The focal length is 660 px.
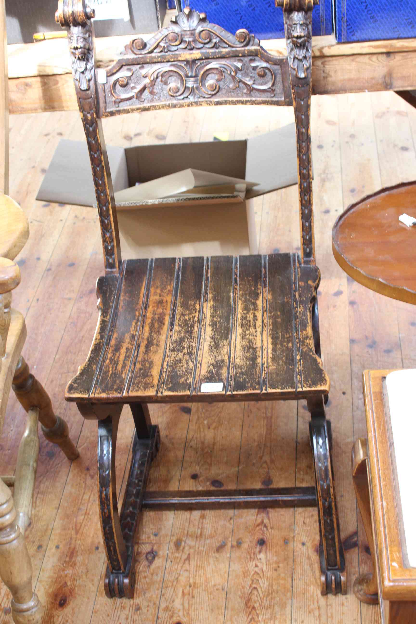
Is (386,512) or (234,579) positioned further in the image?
(234,579)

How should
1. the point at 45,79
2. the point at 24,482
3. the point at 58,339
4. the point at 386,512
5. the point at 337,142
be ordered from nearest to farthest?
the point at 386,512, the point at 24,482, the point at 45,79, the point at 58,339, the point at 337,142

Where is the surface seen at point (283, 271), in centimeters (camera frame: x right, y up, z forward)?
(17, 9, 146)

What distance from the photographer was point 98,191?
148 centimetres

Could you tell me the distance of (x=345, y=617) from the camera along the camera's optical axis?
4.40ft

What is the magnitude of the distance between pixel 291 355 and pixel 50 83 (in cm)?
90

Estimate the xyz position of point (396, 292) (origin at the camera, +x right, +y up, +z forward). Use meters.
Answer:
(0.31, 0.03, 1.08)

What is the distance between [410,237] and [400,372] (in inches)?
10.8

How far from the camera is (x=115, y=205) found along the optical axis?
159 cm

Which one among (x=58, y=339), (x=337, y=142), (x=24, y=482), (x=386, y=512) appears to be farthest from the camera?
(x=337, y=142)

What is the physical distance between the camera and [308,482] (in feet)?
5.30

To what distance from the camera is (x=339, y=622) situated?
1332mm

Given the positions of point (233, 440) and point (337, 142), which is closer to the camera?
point (233, 440)

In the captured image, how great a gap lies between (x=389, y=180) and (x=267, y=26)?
1248mm

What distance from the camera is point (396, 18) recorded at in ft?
4.79

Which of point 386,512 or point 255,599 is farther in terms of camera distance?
point 255,599

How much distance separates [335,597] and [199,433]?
0.57m

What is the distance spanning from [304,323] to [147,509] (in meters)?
0.60

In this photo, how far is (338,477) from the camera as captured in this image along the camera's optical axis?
162cm

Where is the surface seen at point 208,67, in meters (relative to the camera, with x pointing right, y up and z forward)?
(0.00, 0.52, 1.39)

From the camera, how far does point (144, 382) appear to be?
4.07ft

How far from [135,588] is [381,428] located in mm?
722

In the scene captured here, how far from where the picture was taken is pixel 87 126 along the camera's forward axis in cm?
142
